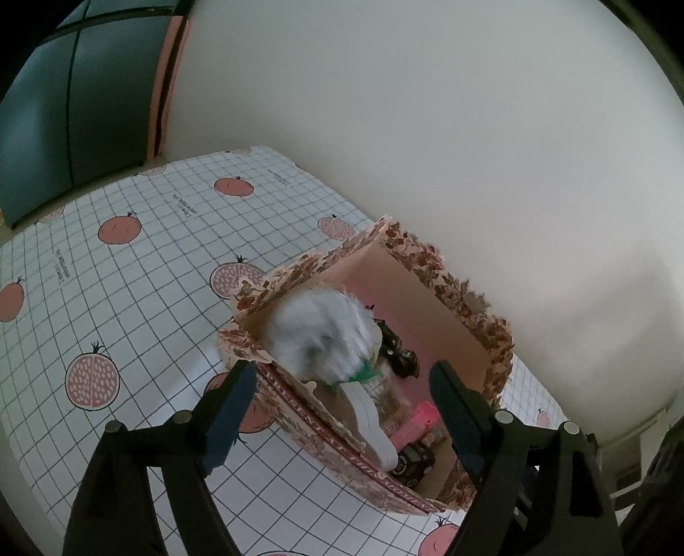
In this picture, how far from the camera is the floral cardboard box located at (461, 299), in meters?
Roughly 0.303 m.

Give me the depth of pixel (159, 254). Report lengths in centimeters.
Roughly 27.5 cm.

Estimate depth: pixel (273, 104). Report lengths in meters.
Roughly 0.561 m.

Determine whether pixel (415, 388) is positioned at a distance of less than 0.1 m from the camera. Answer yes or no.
No.

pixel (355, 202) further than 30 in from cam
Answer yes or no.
No.

